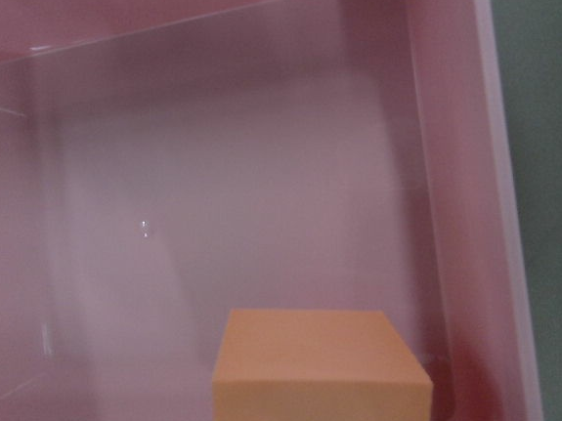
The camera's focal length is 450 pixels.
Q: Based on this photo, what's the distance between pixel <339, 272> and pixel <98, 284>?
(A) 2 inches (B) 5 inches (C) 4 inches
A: B
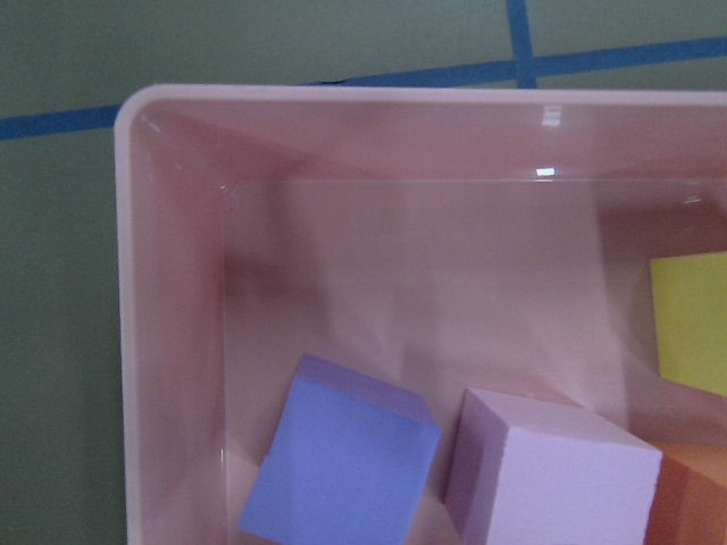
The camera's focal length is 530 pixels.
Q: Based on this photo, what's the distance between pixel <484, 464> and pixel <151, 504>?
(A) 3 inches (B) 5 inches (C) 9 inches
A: B
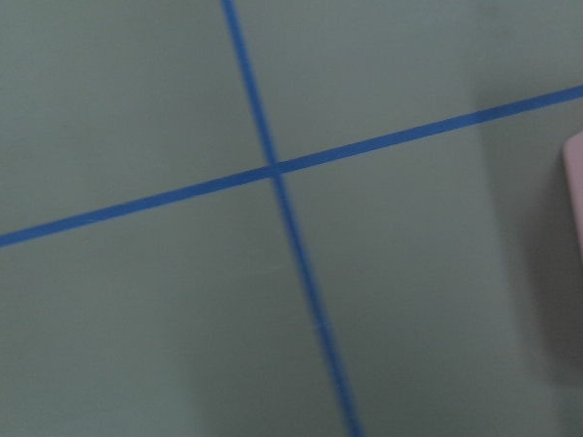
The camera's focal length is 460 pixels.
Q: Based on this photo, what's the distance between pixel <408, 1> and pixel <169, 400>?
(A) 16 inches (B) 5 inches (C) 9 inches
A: A
